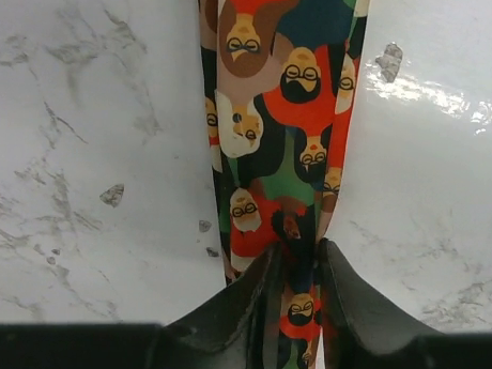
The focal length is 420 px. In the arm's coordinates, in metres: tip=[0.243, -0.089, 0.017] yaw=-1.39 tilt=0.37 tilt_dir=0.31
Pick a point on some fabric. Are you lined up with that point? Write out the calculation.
Fabric: pixel (285, 2)
Going straight down, the gripper lands at: (299, 249)
Error right in the picture ≈ -0.003 m
Error up in the picture ≈ 0.080 m
Picture right, in the arm's axes = (cos(yaw), sin(yaw)) = (cos(-1.39), sin(-1.39)) = (0.180, -0.984)
Picture up, in the arm's axes = (-sin(yaw), cos(yaw)) = (0.984, 0.180)
Move = error right * picture right + error up * picture up = -0.003 * (0.180, -0.984) + 0.080 * (0.984, 0.180) = (0.078, 0.017) m
Target = tip + move = (0.243, -0.089) + (0.078, 0.017) = (0.321, -0.072) m
Distance to move = sqrt(0.078^2 + 0.017^2) = 0.080 m
Lined up (within 0.02 m)? 0.080 >= 0.02, so no
